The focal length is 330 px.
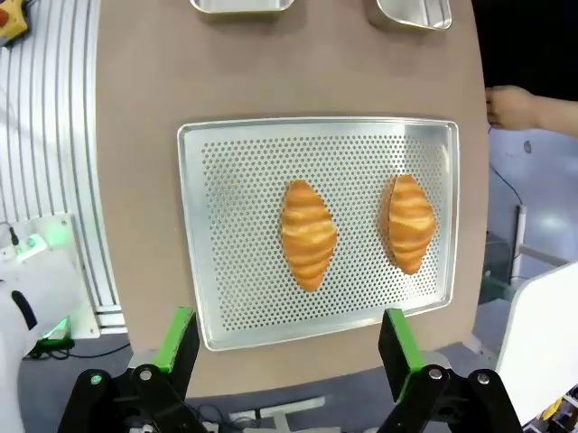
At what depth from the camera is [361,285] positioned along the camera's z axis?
471 millimetres

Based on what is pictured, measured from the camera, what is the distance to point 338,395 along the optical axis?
5.294ft

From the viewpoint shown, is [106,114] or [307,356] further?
[307,356]

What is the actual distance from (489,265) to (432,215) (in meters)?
0.921

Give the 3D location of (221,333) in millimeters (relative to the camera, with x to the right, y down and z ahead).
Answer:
(-97, 156, 438)

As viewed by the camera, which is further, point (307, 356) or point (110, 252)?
point (307, 356)

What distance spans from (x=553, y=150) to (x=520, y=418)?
179.0 centimetres

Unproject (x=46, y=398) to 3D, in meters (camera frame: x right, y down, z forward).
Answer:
(-1.442, 1.037, 1.334)

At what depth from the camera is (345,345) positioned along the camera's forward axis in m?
0.489

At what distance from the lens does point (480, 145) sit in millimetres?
474

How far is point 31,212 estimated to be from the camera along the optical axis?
468 mm

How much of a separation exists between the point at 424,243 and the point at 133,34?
0.485m

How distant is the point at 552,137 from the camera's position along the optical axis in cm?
162.9

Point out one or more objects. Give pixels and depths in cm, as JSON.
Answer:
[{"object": "perforated silver baking tray", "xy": [218, 299], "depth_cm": 42.8}]

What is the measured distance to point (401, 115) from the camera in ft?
1.425

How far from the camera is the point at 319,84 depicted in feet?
1.321

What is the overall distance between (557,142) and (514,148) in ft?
1.798

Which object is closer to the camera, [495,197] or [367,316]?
[367,316]
